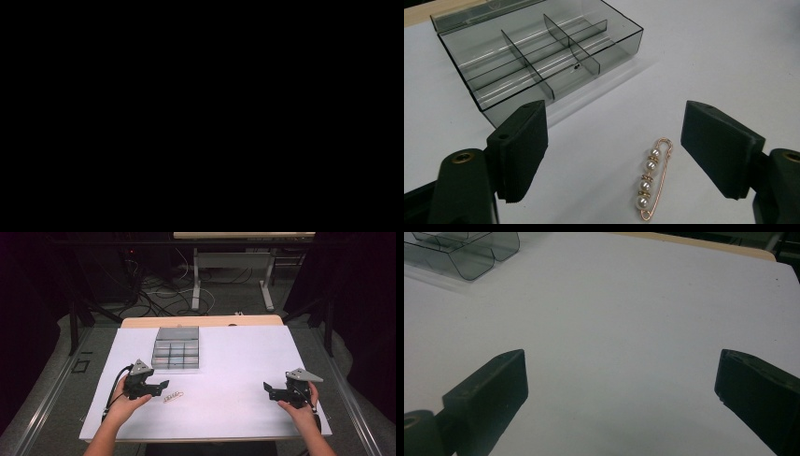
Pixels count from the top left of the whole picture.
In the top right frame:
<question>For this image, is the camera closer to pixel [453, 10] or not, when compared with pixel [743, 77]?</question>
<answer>No.</answer>
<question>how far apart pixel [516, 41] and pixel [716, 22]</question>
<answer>29.2 cm.</answer>
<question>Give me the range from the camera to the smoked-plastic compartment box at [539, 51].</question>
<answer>25.7 cm.</answer>
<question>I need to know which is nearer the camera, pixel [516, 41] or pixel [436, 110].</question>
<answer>Pixel [436, 110].</answer>
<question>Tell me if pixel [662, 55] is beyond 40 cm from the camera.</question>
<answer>No.</answer>
